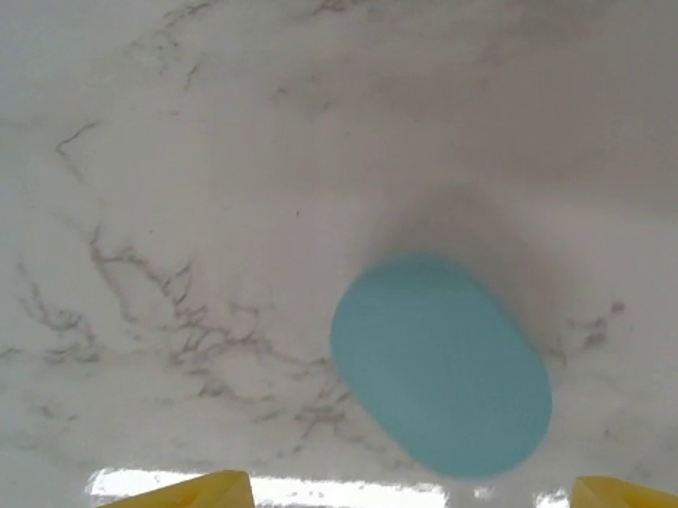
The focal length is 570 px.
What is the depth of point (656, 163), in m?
0.145
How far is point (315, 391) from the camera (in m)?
0.164
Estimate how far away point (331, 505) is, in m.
0.170
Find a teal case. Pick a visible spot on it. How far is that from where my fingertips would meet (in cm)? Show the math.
Where the fingertips would meet: pixel (417, 492), depth ≈ 9.4 cm
Teal case: pixel (441, 366), depth ≈ 13.4 cm
Forward = object depth - fingertip depth = 13.4 - 9.4 = 4.0 cm
Right of the fingertips ≈ 0.6 cm
Down from the fingertips ≈ -1.4 cm
Distance = sqrt(forward^2 + right^2 + down^2) = sqrt(4.0^2 + 0.6^2 + (-1.4)^2) = 4.3 cm
